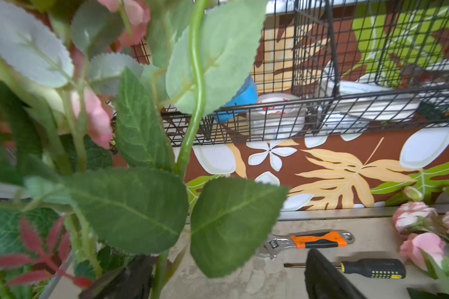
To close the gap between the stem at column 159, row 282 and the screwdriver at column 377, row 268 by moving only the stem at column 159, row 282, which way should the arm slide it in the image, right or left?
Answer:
right
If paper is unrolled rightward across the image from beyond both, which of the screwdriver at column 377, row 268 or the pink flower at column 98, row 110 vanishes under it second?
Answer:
the screwdriver
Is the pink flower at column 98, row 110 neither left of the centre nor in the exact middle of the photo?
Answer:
no
